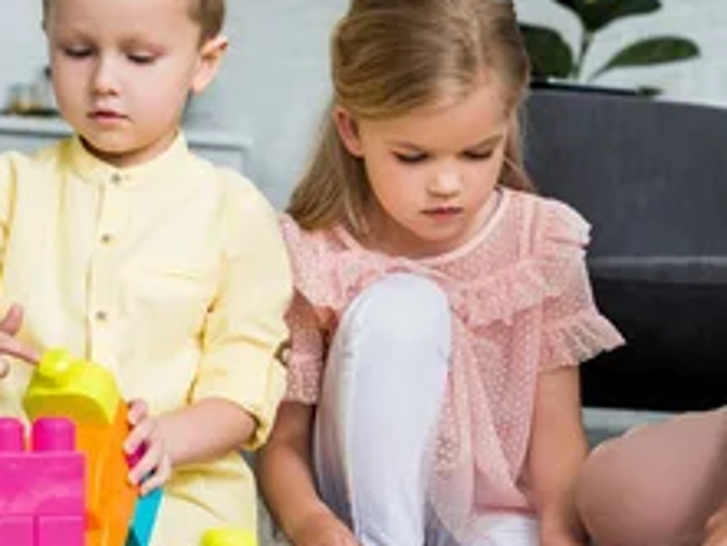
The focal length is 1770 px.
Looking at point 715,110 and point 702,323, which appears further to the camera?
point 715,110

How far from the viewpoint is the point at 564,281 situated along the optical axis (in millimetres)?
1730

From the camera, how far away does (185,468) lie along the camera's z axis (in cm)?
151

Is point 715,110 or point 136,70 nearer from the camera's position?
point 136,70

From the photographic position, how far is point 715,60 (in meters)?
3.61

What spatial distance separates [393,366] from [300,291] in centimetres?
14

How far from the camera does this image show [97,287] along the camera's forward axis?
153cm

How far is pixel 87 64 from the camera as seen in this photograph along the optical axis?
5.06ft

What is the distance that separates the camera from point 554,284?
5.65 feet

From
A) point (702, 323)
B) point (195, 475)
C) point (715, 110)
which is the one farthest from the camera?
point (715, 110)

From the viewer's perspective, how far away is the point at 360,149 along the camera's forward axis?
1.71 meters

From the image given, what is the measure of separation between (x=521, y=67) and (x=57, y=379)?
73 cm

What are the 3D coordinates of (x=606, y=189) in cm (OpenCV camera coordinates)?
(37, -13, 270)

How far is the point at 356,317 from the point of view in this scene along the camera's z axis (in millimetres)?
1604

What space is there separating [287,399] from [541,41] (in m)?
1.87

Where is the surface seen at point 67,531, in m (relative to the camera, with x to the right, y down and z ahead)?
(-0.16, 0.14, 0.96)

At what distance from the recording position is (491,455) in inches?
66.8

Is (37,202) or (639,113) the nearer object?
(37,202)

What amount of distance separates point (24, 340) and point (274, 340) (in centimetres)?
22

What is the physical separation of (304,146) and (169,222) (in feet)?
10.3

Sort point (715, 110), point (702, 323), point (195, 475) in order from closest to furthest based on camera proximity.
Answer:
point (195, 475)
point (702, 323)
point (715, 110)

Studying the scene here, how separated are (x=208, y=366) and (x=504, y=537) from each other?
0.33 m

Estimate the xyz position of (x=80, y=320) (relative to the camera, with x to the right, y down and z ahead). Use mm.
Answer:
(-245, 42, 1539)
